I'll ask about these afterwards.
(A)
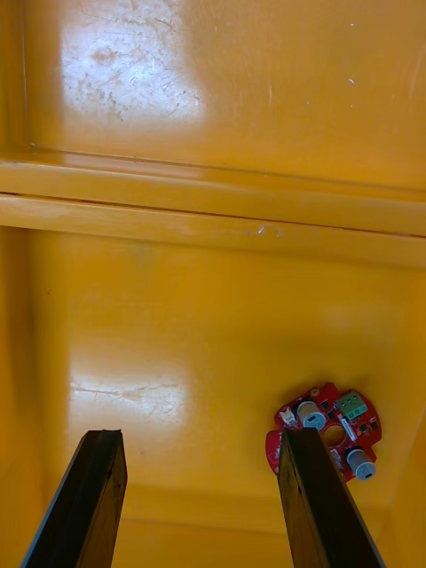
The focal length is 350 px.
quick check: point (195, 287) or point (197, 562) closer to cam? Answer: Point (195, 287)
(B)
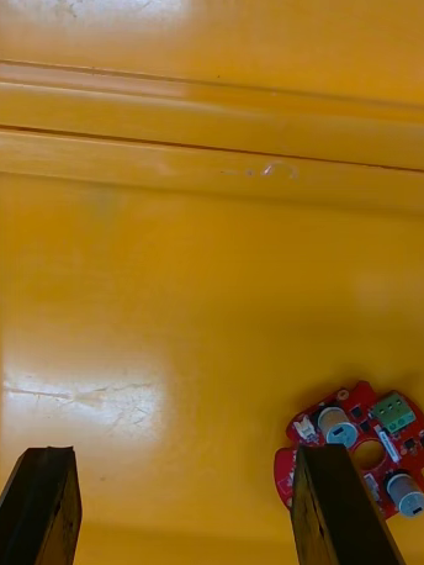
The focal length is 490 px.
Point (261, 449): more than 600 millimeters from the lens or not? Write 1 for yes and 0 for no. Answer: 0
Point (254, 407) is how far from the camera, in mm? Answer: About 279 millimeters
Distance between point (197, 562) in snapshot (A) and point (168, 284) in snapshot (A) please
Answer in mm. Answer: About 250 millimeters
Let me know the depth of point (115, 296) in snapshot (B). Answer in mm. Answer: About 252 millimeters
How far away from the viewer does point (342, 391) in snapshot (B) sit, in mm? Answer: About 268 millimeters
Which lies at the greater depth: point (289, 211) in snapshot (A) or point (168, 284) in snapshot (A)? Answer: Point (168, 284) in snapshot (A)
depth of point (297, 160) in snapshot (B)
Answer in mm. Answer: About 161 millimeters
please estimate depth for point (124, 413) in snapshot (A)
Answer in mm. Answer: About 277 millimeters
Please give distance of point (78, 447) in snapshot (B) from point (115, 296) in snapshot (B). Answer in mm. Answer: About 102 millimeters
